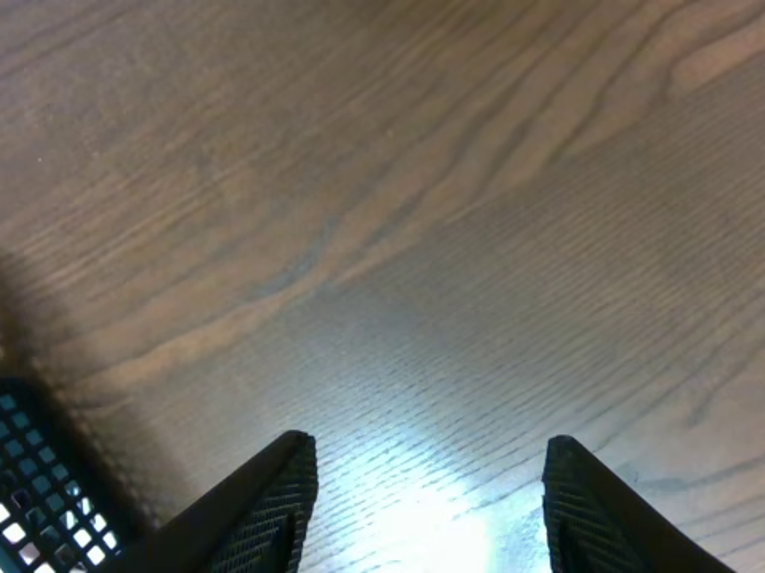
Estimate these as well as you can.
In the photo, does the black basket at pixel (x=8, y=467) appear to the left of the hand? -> yep
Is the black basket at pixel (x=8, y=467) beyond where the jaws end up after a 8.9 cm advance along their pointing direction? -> yep
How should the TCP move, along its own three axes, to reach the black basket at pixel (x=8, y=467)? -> left by 21.7 cm, down by 12.5 cm, forward by 12.8 cm
